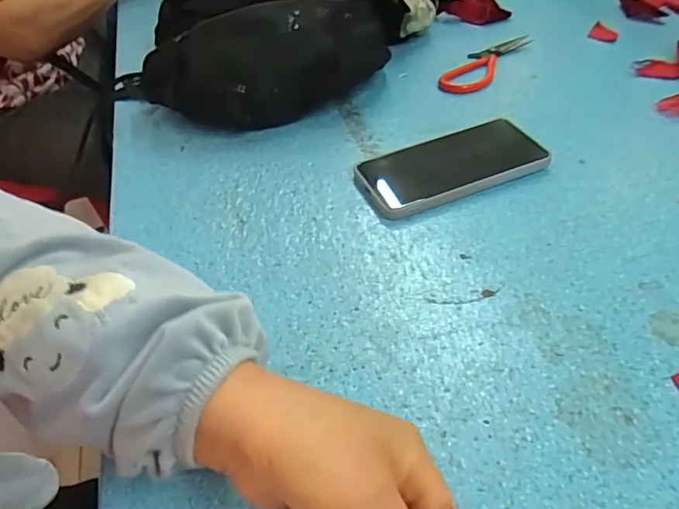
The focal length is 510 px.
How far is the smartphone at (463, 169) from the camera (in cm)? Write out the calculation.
Opposite edges: (364, 196), (533, 139)
Physical size across the line of sight ≈ 16.1 cm
Apparent size = √((533 − 364)² + (196 − 139)²) = 178 px
Distance from the camera = focal length × physical size / apparent size = 510 × 16.1 / 178 = 46.1 cm
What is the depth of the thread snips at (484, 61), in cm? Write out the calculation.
Opposite edges: (446, 92), (526, 35)
Physical size across the line of sight ≈ 11.8 cm
Apparent size = √((526 − 446)² + (92 − 35)²) = 98 px
Distance from the camera = focal length × physical size / apparent size = 510 × 11.8 / 98 = 61.4 cm
